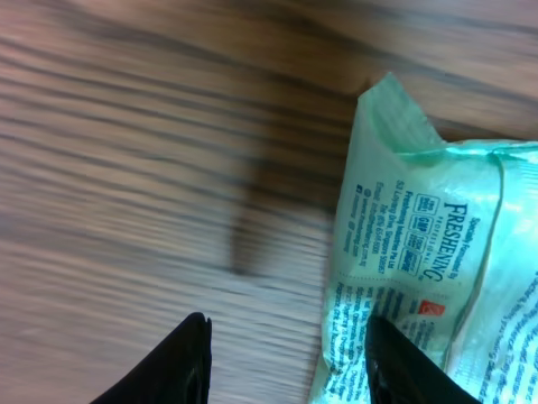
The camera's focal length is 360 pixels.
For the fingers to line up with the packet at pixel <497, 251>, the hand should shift 0.05 m right.
